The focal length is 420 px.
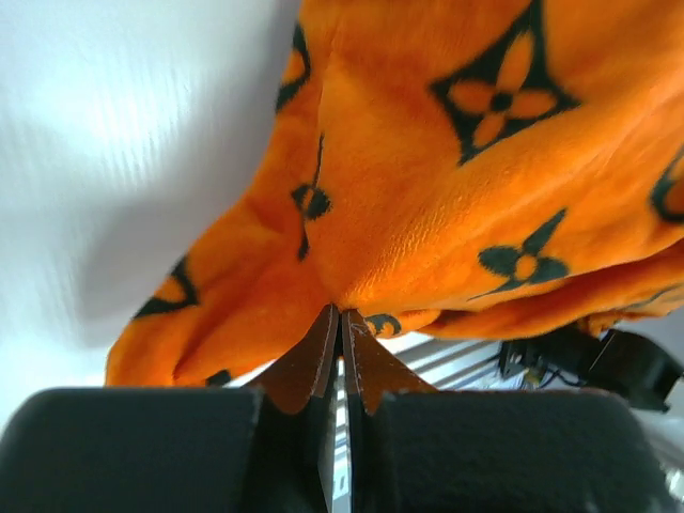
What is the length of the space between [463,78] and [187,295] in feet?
0.510

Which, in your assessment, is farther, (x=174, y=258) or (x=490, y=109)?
(x=174, y=258)

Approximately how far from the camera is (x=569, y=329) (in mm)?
548

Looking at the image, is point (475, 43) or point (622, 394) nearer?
point (475, 43)

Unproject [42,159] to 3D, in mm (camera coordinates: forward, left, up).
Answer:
(199, 139, 51)

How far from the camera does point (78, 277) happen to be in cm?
22.5

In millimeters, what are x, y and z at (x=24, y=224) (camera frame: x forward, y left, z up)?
(203, 151, 20)

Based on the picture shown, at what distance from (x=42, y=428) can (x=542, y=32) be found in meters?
0.200

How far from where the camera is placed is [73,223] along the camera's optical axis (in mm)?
215

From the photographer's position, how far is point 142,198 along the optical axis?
0.754 ft

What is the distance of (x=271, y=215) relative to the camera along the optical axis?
0.672 feet

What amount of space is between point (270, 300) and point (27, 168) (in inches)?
5.17

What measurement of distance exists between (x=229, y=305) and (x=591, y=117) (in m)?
0.172

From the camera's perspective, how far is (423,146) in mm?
170

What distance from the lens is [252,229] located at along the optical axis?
20.2cm

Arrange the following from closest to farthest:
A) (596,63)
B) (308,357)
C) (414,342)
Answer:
(308,357) → (596,63) → (414,342)

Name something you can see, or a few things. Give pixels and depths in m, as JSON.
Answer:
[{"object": "orange fabric", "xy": [450, 191], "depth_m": 0.159}]

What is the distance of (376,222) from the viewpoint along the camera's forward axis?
0.531 ft
